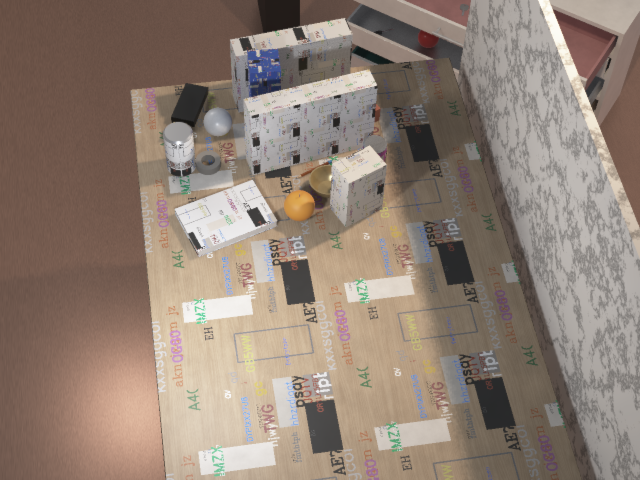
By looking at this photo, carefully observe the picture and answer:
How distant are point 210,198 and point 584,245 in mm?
860

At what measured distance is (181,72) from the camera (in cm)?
415.5

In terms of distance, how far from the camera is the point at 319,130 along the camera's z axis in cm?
264.1

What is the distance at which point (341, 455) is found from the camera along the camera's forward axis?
2280 mm

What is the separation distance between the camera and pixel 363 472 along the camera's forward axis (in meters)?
2.260

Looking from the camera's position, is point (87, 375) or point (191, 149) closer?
point (191, 149)

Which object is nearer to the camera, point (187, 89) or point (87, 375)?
point (187, 89)

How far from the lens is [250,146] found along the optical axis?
8.595ft

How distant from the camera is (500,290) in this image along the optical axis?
8.255 feet

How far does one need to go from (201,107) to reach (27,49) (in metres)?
1.644

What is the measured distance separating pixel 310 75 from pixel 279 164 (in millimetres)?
241

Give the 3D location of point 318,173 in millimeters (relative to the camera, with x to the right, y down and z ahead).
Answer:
(-3, -152, 2670)

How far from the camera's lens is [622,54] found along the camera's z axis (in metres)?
3.763

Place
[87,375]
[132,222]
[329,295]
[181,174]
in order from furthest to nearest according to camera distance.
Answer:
[132,222] → [87,375] → [181,174] → [329,295]

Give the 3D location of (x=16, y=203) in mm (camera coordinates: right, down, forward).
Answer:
(-983, -118, 3794)

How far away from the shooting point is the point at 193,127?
9.090ft

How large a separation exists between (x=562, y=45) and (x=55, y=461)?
6.130 ft
